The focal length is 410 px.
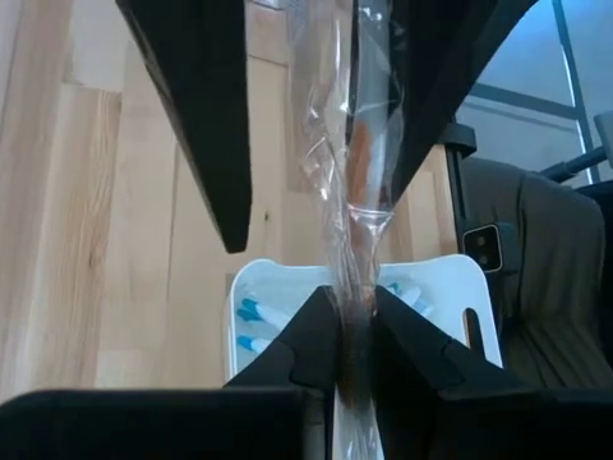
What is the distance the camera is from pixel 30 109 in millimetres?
315

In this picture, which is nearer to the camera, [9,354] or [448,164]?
[9,354]

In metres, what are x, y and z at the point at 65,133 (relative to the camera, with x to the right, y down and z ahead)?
(-0.184, -0.074, 0.319)

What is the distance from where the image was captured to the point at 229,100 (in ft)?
0.209

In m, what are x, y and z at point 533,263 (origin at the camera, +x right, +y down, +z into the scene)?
(0.387, 0.058, 0.691)

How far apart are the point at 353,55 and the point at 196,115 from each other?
1.59 inches

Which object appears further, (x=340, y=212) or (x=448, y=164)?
(x=448, y=164)

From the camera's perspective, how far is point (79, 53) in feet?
1.113

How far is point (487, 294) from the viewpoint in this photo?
1.026ft

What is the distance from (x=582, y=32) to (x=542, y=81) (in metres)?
0.530

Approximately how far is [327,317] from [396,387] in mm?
19

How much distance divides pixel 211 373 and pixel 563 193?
2.216 feet

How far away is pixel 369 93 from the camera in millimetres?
86

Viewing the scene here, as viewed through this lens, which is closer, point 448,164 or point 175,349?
point 175,349

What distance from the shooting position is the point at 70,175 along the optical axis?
0.312 m

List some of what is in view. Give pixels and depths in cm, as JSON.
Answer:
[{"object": "toothbrush", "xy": [353, 192], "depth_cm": 8.7}]

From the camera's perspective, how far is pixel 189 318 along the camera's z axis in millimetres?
315

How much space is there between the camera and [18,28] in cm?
32.8
